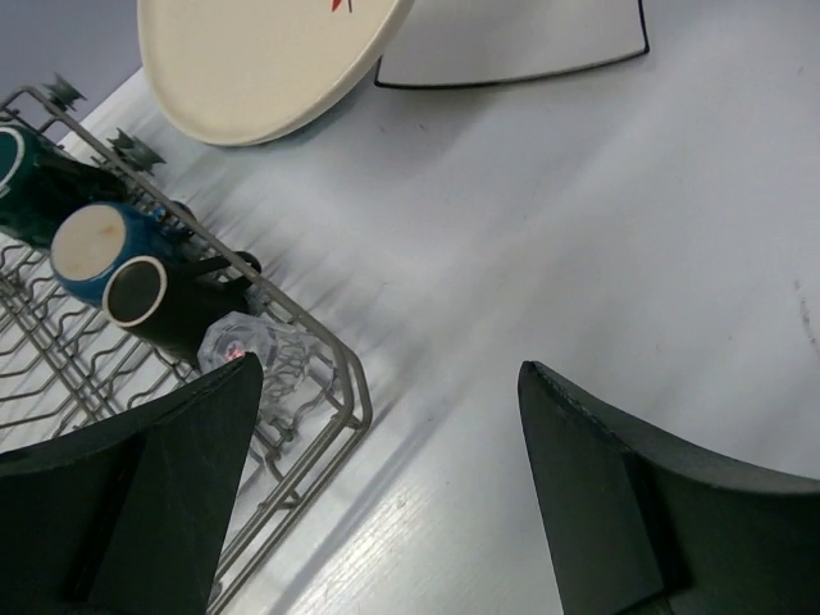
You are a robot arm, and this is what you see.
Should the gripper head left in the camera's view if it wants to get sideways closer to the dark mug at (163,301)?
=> yes
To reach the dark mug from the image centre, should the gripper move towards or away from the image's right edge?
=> away from
